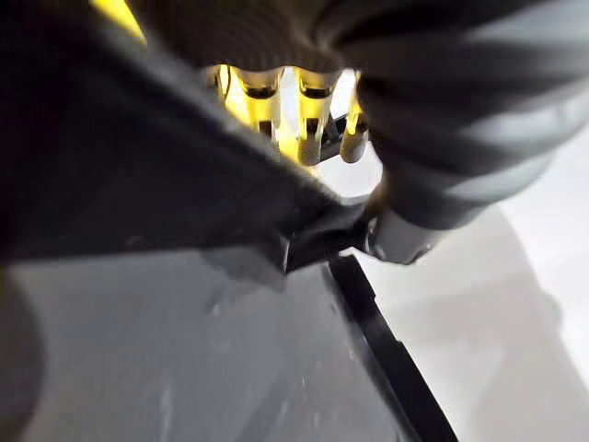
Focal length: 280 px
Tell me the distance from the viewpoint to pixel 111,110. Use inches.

2.0 inches

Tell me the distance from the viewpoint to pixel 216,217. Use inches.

3.1 inches

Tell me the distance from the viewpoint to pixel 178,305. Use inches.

2.4 inches

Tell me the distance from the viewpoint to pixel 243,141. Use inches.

3.0 inches

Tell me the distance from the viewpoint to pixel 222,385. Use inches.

2.4 inches

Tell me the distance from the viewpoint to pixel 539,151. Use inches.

1.9 inches

